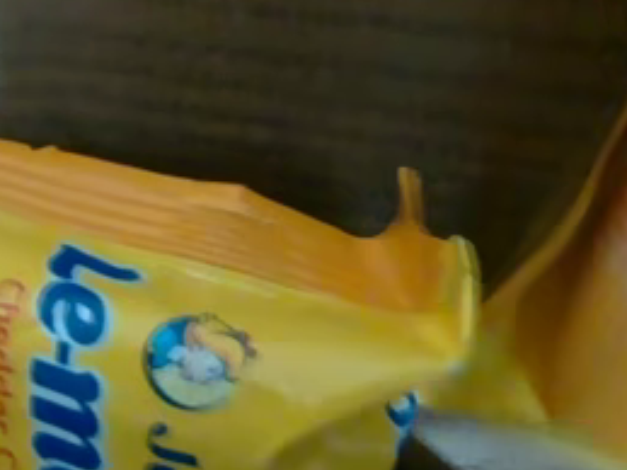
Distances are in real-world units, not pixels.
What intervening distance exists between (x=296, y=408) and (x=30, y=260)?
0.079 ft

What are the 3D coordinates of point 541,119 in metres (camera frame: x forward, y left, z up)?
(0.084, -0.022, 0.012)

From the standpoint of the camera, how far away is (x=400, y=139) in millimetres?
84

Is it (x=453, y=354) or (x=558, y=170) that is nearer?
(x=453, y=354)

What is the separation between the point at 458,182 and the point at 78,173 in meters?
0.039

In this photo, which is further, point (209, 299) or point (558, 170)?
point (558, 170)

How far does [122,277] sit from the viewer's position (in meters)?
0.061

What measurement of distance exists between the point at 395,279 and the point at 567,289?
19mm

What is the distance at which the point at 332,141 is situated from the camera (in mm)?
83

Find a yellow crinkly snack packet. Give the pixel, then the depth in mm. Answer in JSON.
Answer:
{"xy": [129, 376], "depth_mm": 62}

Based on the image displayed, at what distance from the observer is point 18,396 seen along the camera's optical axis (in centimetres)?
6.2

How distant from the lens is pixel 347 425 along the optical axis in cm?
6.7

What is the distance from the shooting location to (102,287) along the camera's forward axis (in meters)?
0.061

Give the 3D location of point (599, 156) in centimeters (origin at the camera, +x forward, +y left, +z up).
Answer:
(7.9, -2.6, 0.8)

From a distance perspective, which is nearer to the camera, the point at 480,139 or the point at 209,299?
the point at 209,299

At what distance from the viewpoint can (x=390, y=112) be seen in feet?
0.270

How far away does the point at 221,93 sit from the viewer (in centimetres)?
8.0

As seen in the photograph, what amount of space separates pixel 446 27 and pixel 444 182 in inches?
0.63
